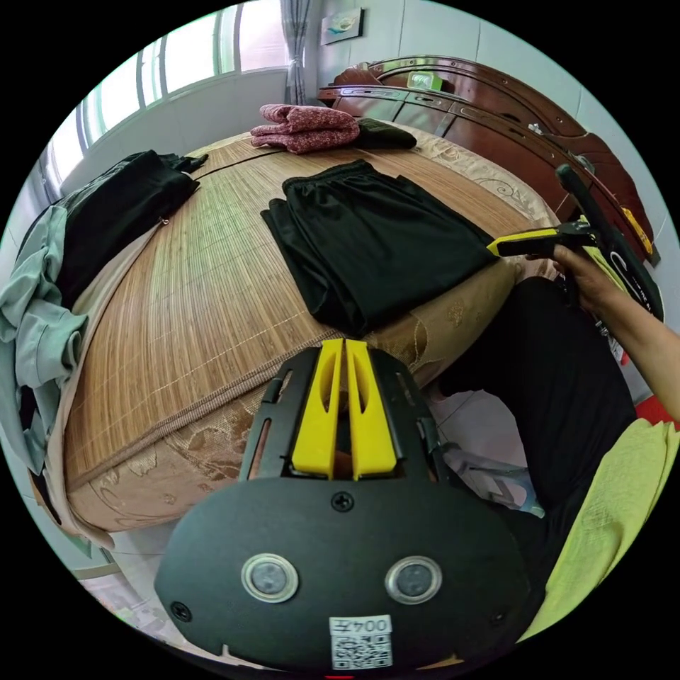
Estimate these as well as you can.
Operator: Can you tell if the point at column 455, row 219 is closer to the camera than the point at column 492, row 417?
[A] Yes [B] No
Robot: [A]
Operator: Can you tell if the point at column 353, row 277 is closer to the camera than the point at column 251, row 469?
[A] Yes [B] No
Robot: [B]
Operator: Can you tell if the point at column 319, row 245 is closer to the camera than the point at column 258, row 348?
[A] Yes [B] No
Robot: [B]
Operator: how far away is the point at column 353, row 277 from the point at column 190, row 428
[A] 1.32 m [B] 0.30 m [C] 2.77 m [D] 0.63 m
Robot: [B]
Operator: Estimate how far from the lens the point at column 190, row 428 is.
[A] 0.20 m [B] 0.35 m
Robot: [A]
